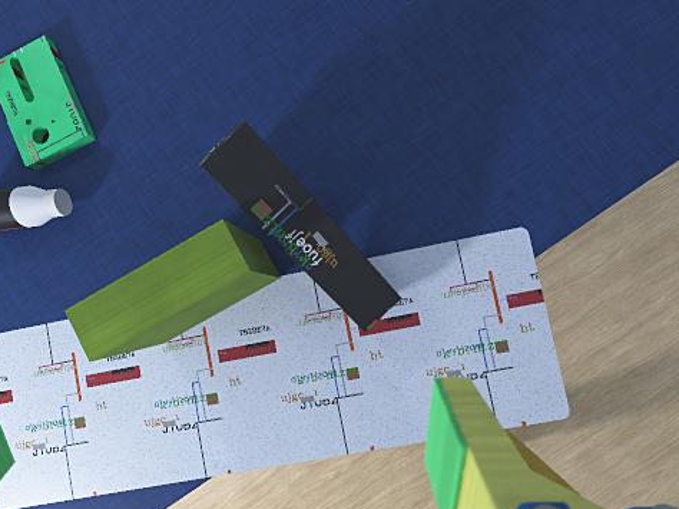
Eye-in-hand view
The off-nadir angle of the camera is 6 deg.
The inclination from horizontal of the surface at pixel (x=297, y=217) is 29 deg.
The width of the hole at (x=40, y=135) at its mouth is 2.1cm.
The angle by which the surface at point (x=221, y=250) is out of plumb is 90 deg.
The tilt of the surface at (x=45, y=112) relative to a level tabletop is 1 deg.
